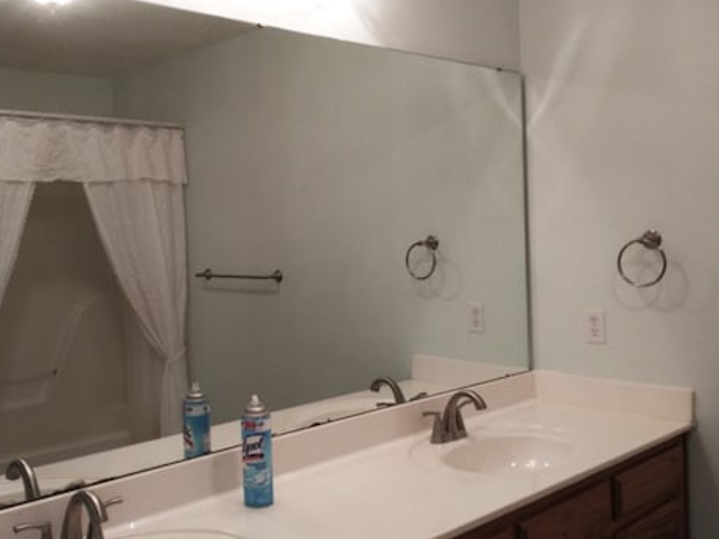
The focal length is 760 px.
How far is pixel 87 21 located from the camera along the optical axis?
1531 mm

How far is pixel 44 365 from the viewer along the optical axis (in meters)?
1.54

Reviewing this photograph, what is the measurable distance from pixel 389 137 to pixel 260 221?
575 millimetres

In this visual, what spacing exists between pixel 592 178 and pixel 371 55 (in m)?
0.83

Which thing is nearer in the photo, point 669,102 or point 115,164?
point 115,164

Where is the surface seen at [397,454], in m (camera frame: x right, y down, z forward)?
(0.10, 0.49, 2.04)

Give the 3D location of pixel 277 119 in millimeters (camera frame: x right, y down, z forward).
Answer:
(-224, -411, 2053)

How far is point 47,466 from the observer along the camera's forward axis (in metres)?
1.52

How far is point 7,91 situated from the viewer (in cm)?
144

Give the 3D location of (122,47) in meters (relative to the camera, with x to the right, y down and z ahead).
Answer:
(-0.51, -0.48, 1.59)

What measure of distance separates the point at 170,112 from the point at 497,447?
129cm

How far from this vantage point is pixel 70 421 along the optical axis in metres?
1.57

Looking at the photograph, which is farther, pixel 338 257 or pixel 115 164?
pixel 338 257

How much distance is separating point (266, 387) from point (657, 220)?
1.27 m

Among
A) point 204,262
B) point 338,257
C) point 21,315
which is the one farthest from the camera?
point 338,257

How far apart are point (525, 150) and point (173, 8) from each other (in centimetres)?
138

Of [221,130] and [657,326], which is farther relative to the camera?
[657,326]

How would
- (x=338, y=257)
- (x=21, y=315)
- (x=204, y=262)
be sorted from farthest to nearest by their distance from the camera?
(x=338, y=257), (x=204, y=262), (x=21, y=315)

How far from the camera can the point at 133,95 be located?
64.9 inches

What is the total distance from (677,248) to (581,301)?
352 mm

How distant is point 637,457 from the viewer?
2105 mm

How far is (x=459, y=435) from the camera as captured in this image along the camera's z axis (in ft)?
7.09

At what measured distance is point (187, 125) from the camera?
70.2 inches
